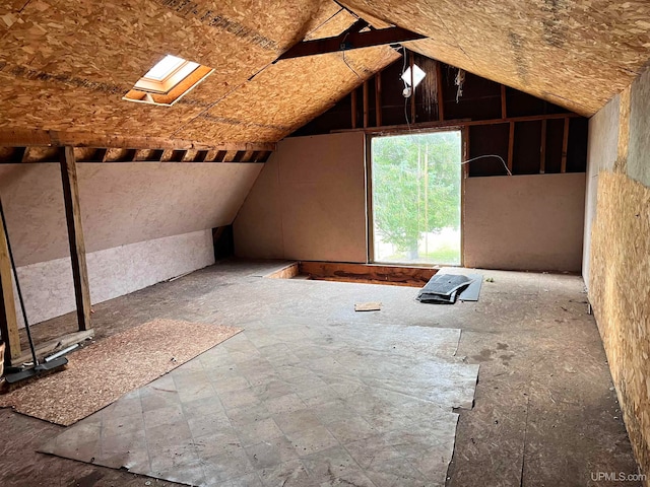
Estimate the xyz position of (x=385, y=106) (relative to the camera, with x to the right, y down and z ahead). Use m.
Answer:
(0.98, -2.23, 6.91)

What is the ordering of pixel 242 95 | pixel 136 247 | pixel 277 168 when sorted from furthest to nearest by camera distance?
pixel 277 168 > pixel 136 247 > pixel 242 95

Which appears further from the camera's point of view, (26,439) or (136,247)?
(136,247)

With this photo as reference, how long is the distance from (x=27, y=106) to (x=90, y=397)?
245cm

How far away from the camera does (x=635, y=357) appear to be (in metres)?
2.43

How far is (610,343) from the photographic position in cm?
331

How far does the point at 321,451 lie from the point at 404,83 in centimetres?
576

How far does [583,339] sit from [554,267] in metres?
2.62

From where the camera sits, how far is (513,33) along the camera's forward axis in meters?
2.74

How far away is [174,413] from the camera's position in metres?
3.00

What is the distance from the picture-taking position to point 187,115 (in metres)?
4.98

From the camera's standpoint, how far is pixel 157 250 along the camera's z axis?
22.0ft

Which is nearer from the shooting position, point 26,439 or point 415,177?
point 26,439

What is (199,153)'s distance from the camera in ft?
20.0

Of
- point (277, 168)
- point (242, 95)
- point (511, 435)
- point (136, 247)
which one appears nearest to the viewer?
point (511, 435)

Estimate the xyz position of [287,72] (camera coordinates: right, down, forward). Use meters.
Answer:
(-0.46, -2.11, 5.27)

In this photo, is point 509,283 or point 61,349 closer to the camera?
point 61,349

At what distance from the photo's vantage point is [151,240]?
657 centimetres

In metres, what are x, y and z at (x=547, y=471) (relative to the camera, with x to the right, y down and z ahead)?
(1.19, 1.22, 2.28)

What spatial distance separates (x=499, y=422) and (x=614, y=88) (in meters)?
2.53

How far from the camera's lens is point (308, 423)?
110 inches

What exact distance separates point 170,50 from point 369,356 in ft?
10.4

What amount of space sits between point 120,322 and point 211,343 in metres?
1.49
